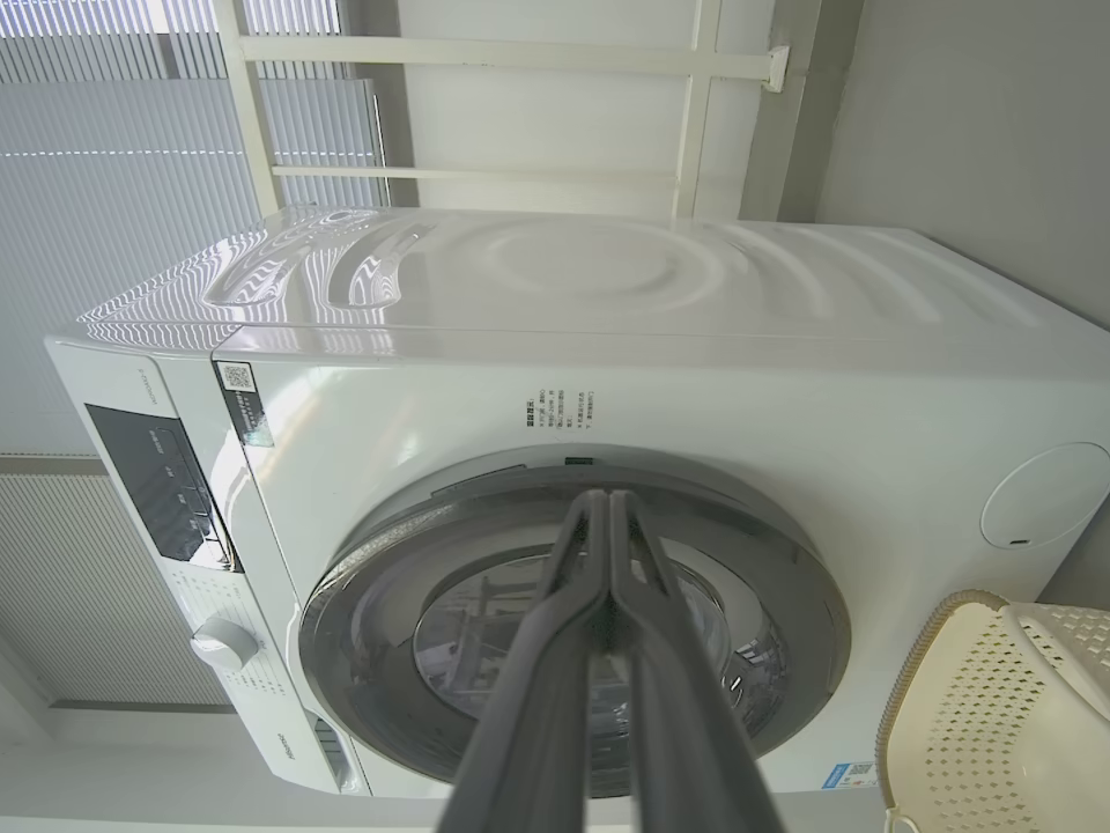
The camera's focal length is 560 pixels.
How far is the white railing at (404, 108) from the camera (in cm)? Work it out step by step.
Physical span: about 79.3 cm
Endpoints: (236, 108), (707, 108)
Span in pixels = 707 - 236 = 471 px
Depth = focal length * physical span / span in pixels = 560 * 79.3 / 471 = 94.3 cm
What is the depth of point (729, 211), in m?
1.111
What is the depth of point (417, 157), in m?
1.035
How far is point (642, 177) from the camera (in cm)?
104.7
